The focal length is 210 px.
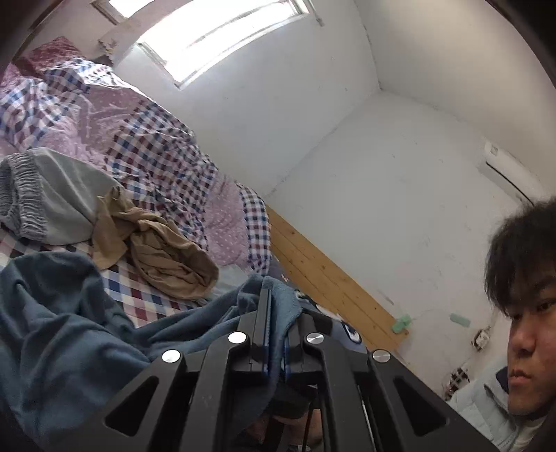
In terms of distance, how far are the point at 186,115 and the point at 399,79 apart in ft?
7.050

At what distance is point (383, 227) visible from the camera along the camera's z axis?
131.8cm

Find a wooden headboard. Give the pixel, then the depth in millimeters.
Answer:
[330, 289], 1265 millimeters

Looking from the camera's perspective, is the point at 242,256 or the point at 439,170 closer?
the point at 242,256

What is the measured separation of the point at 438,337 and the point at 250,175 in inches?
68.77

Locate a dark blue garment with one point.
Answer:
[63,313]

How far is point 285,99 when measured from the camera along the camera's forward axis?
1.353 m

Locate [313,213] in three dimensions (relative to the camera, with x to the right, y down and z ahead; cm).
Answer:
(29.6, -20.9, 159.0)

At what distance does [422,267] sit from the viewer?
110.8 centimetres

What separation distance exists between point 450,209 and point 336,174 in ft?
3.153

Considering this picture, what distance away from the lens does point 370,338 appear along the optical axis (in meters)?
1.036

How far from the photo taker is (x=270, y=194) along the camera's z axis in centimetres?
183.8

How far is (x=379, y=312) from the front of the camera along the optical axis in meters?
1.088

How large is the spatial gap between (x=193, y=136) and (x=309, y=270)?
41.33 inches

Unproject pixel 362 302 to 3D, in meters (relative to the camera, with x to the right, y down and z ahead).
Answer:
(0.521, 0.362, 1.153)

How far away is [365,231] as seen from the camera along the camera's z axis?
1.364 m

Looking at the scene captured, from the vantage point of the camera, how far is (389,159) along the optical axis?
4.869 ft

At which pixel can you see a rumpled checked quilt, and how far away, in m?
(146, 139), 0.610 m

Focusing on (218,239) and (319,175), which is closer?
(218,239)

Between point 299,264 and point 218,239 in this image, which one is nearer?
point 218,239
